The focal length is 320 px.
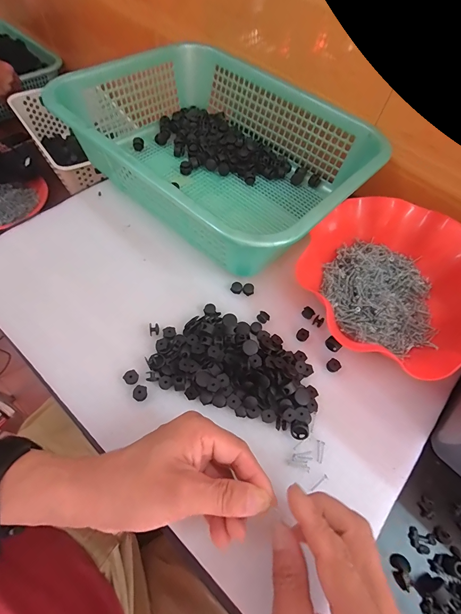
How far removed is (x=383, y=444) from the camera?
31.0 centimetres

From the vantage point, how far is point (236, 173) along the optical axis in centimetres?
48.7

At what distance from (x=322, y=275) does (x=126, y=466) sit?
0.29 meters

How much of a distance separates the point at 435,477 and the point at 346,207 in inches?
12.38

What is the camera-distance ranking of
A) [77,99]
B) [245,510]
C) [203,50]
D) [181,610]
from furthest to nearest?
[203,50]
[77,99]
[181,610]
[245,510]

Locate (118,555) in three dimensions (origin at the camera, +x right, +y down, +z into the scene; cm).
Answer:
(-12.8, 28.6, 36.2)

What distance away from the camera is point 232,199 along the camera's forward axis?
1.535ft

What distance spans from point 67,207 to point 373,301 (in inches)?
16.17

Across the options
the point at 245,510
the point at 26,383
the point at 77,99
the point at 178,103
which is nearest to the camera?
the point at 245,510

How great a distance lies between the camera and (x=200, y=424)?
0.23 meters

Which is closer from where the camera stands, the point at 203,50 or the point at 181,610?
the point at 181,610

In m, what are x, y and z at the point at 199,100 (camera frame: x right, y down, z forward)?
(-0.055, -0.364, 0.558)

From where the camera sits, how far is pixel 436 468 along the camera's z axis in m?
0.31

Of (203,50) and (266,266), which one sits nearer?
(266,266)

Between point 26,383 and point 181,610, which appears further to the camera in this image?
point 26,383

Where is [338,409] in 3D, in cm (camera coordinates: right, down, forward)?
(11.1, 10.5, 32.3)

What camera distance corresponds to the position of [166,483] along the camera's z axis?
0.659ft

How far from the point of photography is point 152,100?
1.706 feet

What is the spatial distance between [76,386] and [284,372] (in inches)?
8.31

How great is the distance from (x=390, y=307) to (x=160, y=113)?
0.48 meters

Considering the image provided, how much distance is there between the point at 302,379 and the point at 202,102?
0.51 meters

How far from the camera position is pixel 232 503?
0.696 ft

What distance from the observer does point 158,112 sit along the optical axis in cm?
53.7
